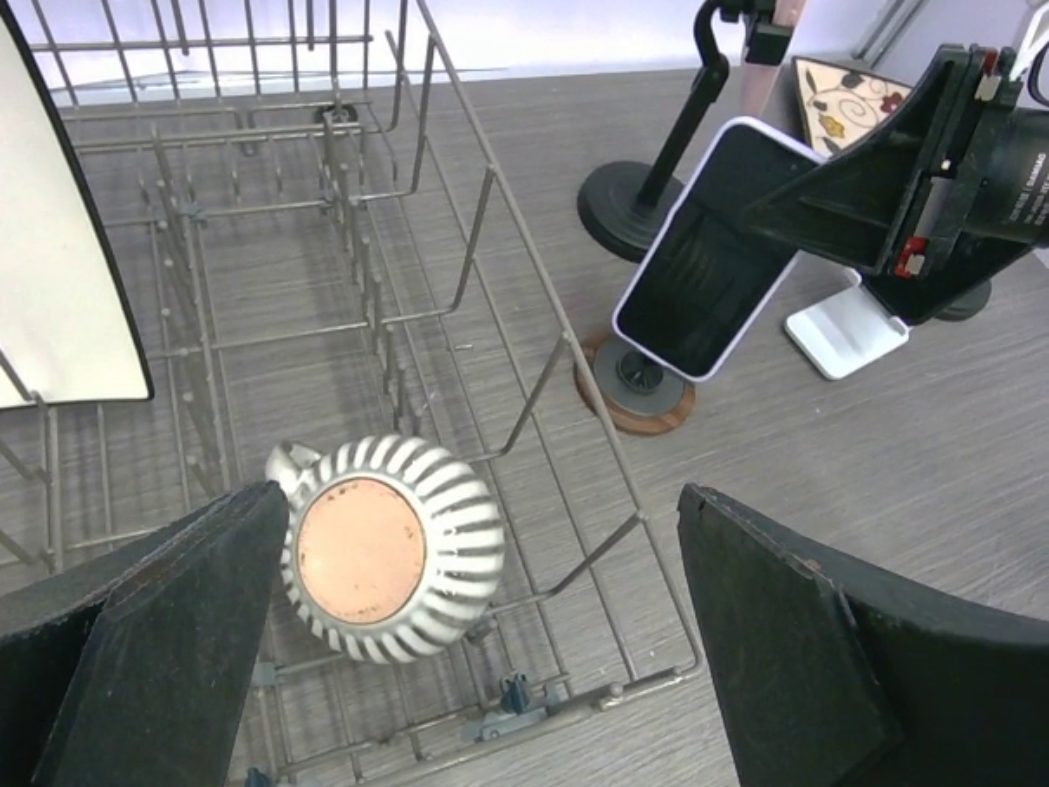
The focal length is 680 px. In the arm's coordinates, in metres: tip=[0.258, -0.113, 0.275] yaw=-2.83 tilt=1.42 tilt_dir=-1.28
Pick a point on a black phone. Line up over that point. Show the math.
Black phone: at (708, 276)
Spot straight below the gripper: (413, 643)
Error right in the image: about 0.160 m
Error up in the image: about 0.212 m
Image right, in the arm's axes = (cos(yaw), sin(yaw)) = (cos(-2.83), sin(-2.83)) = (-0.952, -0.307)
Image up, in the arm's axes = (-sin(yaw), cos(yaw)) = (0.307, -0.952)
Move = error right * image right + error up * image up = 0.160 * (-0.952, -0.307) + 0.212 * (0.307, -0.952) = (-0.087, -0.251) m
New position = tip + move = (0.258, -0.113) + (-0.087, -0.251) = (0.171, -0.364) m
Distance to move = sqrt((-0.087)^2 + (-0.251)^2) = 0.266 m
Already lined up (within 0.02 m)? 0.266 >= 0.02, so no
